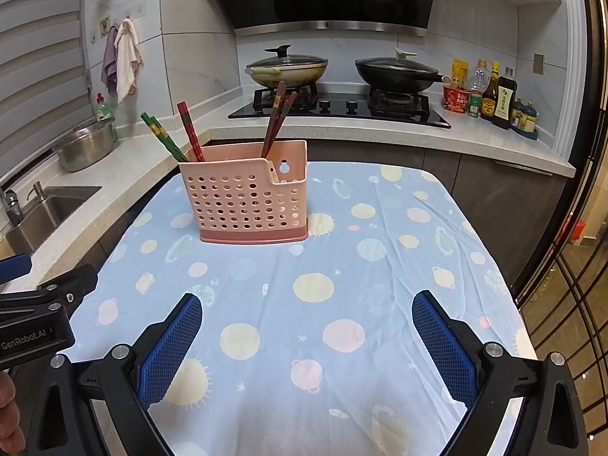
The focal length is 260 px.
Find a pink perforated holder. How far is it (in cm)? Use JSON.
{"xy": [236, 203], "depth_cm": 37.0}
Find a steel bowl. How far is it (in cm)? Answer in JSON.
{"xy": [89, 151], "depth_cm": 61.0}
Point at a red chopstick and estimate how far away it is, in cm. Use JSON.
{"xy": [182, 107], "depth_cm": 34.5}
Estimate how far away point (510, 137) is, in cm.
72.2
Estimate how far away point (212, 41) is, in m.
0.866
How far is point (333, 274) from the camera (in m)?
0.359
